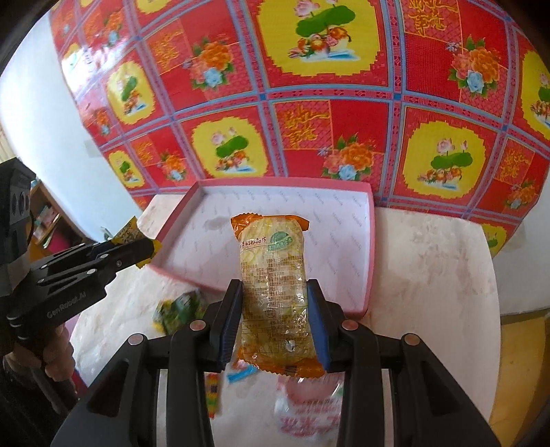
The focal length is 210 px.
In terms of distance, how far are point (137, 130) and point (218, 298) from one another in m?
0.314

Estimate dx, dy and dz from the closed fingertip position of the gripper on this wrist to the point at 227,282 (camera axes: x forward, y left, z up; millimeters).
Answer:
(111, 59, -25)

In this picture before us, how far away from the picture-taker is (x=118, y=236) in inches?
5.90

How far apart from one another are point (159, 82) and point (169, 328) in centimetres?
31.1

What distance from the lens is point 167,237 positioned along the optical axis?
291mm

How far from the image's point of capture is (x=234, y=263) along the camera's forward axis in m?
0.255

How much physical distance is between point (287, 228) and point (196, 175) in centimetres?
27.8

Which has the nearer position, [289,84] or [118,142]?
[289,84]

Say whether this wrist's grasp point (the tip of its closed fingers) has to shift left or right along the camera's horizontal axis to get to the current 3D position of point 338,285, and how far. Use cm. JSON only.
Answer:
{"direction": "right", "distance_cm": 6.4}

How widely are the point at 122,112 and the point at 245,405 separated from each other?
455 mm

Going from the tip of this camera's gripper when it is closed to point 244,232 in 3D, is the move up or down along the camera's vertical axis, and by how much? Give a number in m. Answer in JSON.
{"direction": "up", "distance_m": 0.035}

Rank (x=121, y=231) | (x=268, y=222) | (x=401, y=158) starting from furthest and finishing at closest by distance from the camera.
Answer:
(x=401, y=158) > (x=121, y=231) > (x=268, y=222)

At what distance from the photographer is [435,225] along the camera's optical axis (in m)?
0.227

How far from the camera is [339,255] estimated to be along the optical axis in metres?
0.233

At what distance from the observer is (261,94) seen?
8.04 inches

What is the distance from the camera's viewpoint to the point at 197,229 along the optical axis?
0.308m

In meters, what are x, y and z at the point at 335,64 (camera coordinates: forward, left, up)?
(0.153, -0.058, 0.163)

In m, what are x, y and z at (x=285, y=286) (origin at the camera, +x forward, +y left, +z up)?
(0.113, -0.005, -0.031)

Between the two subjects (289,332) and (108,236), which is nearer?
(289,332)

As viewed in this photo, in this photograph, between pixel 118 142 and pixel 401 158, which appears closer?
pixel 401 158

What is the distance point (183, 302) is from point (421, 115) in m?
0.323

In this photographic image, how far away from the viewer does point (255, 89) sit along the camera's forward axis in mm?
200

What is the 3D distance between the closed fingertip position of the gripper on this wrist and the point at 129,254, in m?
0.120

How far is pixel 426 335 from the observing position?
0.489 ft

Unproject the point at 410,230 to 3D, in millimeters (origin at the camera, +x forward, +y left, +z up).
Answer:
(232, -173, 0)

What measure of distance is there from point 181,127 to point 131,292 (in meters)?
0.259

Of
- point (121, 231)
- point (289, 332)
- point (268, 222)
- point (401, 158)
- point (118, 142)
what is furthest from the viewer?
point (118, 142)
